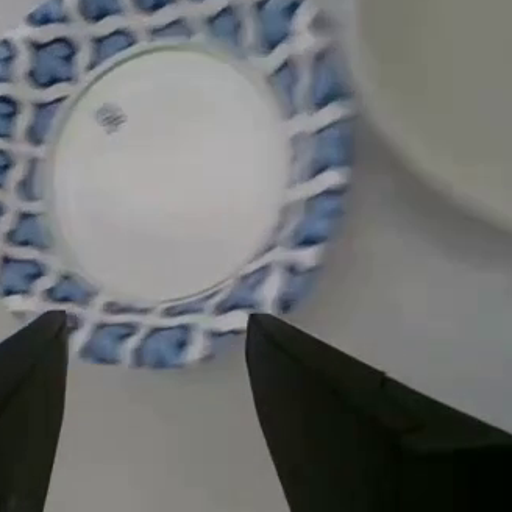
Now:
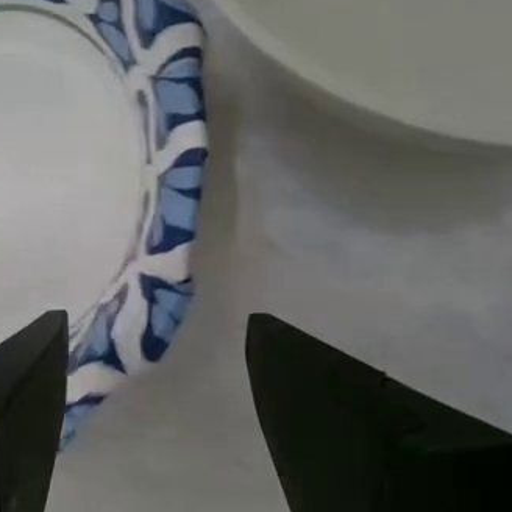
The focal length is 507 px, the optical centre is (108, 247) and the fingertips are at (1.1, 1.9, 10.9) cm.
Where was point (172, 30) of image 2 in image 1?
[335, 104]
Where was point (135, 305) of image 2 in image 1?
[275, 280]
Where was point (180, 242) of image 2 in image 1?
[313, 245]
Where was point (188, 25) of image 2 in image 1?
[347, 102]
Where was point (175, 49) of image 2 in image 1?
[335, 116]
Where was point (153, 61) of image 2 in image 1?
[316, 122]
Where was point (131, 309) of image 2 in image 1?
[273, 282]
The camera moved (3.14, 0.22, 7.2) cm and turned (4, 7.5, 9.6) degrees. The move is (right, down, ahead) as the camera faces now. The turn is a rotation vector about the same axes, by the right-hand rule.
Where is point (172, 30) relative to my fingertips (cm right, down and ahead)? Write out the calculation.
Same point in image 1: (335, 104)
Lens distortion: small
Corrected for the turn = (335, 104) rotated by (-4, -7.5, -9.6) degrees = (234, 119)
Disparity in y = 119 − 30 = 89 px
Pixels from centre = 119 − 247 = -128 px
Depth = (focal length × move down − pixels from centre × move ahead) ÷ disparity = (507 × 0.22 − (-128) × 7.2) ÷ 89 = (111.54 − (-921.6)) ÷ 89 = 1033.14 ÷ 89 = 11.6 cm
Right of the camera = (x − centre x) × depth ÷ focal length = (172 − 108) × 11.6 ÷ 507 = 1.5 cm
Down from the camera = (y − centre y) × depth ÷ focal length = (30 − 247) × 11.6 ÷ 507 = -5.0 cm
From the fingertips = (right, down, depth) − fingertips = (1.5, -5.0, 11.6) − (1.1, 1.9, 10.9) = (0.4, -6.9, 0.7) cm
Would closing now pinch that exact spot? no
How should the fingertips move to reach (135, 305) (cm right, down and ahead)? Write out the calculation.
Same point in image 1: (275, 280)
Lens distortion: small
Corrected for the turn = (275, 280) rotated by (-4, -7.5, -9.6) degrees = (211, 292)
Disparity in x = 211 − 135 = 76 px
Pixels from centre = 211 − 108 = 103 px
Depth = (focal length × move right − pixels from centre × move ahead) ÷ disparity = (507 × 3.14 − 103 × 7.2) ÷ 76 = (1591.98 − 741.6) ÷ 76 = 850.38 ÷ 76 = 11.2 cm
Right of the camera = (x − centre x) × depth ÷ focal length = (135 − 108) × 11.2 ÷ 507 = 0.6 cm
Down from the camera = (y − centre y) × depth ÷ focal length = (305 − 247) × 11.2 ÷ 507 = 1.3 cm
From the fingertips = (right, down, depth) − fingertips = (0.6, 1.3, 11.2) − (1.1, 1.9, 10.9) = (-0.5, -0.6, 0.3) cm
Would closing now pinch that exact spot? yes
